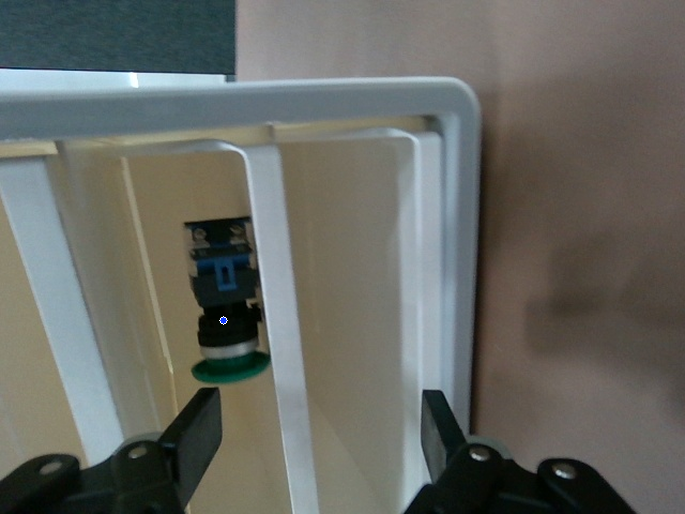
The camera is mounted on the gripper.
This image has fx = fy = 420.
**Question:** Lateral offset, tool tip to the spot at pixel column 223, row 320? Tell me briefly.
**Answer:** Something like 47 millimeters left.

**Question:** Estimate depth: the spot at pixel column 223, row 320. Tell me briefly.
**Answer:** It's about 195 millimeters away.

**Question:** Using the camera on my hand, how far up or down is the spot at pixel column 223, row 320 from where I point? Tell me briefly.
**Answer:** The spot at pixel column 223, row 320 is 32 millimeters up.

